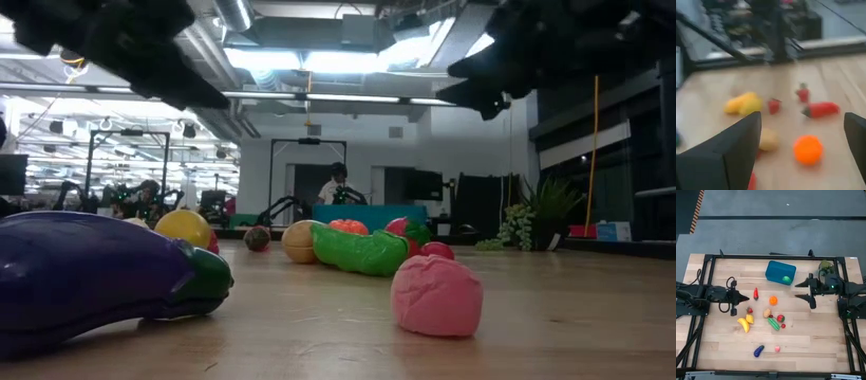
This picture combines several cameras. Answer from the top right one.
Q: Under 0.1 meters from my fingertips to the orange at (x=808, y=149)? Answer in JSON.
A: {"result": false}
